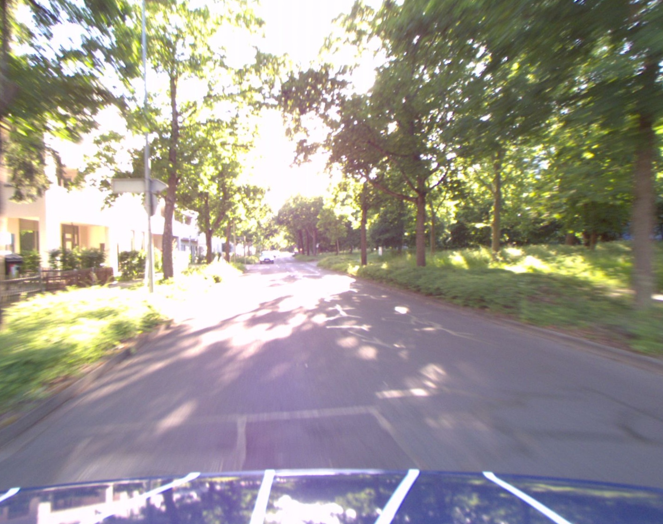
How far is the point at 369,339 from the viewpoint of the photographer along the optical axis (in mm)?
8006

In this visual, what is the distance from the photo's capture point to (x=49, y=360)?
479cm

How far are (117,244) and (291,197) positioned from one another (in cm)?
3613

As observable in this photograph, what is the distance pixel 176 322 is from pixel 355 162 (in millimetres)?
12825

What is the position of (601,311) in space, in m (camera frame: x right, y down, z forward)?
(4.94, 0.91, 8.81)

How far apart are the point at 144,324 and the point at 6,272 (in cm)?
1134

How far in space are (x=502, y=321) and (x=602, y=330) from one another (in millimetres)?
2075

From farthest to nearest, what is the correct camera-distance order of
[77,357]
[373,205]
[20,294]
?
[373,205], [20,294], [77,357]

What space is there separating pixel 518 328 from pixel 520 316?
1.50 feet

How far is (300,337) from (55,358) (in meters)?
4.31

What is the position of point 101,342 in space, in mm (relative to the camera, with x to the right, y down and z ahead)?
(-3615, 1260, 6215)

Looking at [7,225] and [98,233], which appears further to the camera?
[98,233]

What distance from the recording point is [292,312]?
1131 cm

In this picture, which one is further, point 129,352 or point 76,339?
point 129,352

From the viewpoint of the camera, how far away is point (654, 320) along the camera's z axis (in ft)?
24.9

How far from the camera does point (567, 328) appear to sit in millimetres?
8321

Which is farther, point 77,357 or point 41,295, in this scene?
point 41,295

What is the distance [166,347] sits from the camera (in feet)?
24.6

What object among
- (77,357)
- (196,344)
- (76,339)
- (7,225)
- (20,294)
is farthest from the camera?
(7,225)

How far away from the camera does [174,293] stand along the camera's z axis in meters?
14.4

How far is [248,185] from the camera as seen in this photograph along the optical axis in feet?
92.4

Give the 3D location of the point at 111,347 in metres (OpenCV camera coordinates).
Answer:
(-3.39, 1.32, 6.13)

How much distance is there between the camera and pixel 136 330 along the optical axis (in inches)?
296
